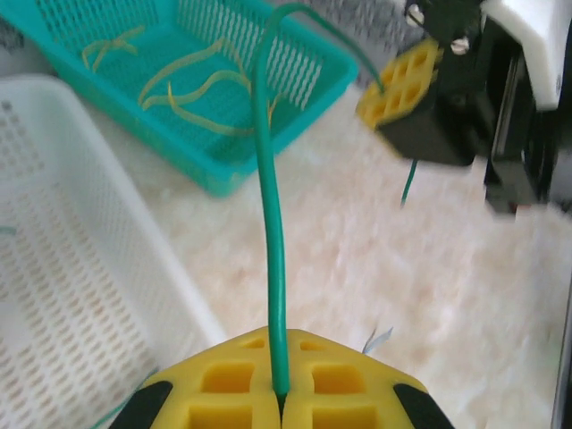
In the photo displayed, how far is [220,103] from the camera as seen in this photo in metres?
0.496

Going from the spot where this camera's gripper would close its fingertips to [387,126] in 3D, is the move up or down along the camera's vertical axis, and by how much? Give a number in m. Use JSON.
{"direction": "up", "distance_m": 0.080}

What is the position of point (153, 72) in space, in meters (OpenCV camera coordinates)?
(-0.181, -0.207, 0.500)

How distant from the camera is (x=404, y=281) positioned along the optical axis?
16.41 inches

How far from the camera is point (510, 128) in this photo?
0.129m

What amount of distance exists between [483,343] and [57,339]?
17.30 inches

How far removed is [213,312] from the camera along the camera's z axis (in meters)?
0.352

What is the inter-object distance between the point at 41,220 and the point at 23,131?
88mm

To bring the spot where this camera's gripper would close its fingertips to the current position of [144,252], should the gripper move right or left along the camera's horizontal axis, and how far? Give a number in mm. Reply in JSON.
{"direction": "left", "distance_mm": 107}

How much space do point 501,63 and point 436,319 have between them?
329 millimetres

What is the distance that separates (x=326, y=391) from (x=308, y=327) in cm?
30.3

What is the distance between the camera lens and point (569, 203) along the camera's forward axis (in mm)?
585

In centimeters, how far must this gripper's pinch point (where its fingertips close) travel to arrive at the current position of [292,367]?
2.5

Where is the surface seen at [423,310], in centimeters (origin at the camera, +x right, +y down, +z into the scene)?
(16.5, 10.7, 40.3)

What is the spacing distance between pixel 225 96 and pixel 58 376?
1.276 ft

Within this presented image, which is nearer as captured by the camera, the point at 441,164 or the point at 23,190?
the point at 441,164

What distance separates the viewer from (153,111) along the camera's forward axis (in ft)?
1.523

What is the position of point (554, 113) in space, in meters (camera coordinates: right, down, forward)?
(0.104, -0.040, 0.132)

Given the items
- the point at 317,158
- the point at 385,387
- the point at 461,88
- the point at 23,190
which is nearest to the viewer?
the point at 385,387

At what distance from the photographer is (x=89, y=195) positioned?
346mm

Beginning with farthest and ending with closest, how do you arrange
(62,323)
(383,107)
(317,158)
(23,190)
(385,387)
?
(317,158)
(23,190)
(62,323)
(383,107)
(385,387)

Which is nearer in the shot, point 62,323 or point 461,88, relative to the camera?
point 461,88

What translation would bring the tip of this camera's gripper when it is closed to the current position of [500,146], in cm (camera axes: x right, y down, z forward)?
(8.1, -6.1, 3.6)

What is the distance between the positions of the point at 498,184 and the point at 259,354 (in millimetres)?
125

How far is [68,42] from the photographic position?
0.445m

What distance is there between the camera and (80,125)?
1.001ft

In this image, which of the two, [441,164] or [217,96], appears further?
[217,96]
